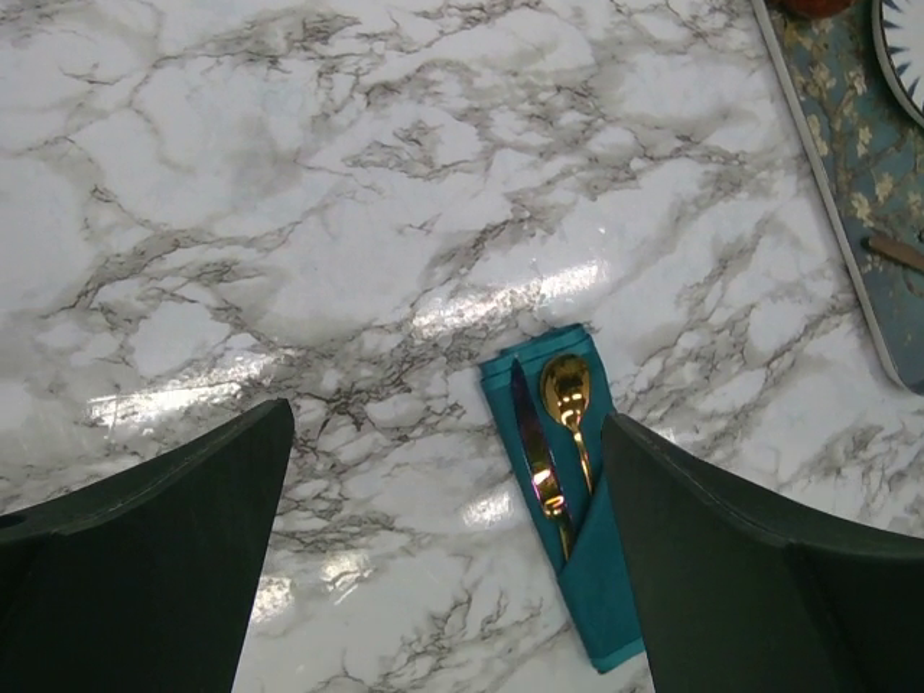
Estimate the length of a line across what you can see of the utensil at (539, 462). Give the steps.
Real span ≈ 14.4 cm
Edge pixels: (512, 366), (567, 558)
Apparent span = √((567 − 512)² + (558 − 366)²) = 200 px
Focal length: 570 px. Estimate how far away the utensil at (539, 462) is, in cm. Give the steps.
Distance = focal length × real span ÷ apparent span = 570 × 14.4 ÷ 200 = 41.0 cm
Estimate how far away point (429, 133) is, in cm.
39.8
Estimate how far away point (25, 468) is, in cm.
32.3
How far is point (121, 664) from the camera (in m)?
0.080
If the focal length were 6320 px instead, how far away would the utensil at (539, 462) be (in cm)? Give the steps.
Distance = focal length × real span ÷ apparent span = 6320 × 14.4 ÷ 200 = 455.0 cm
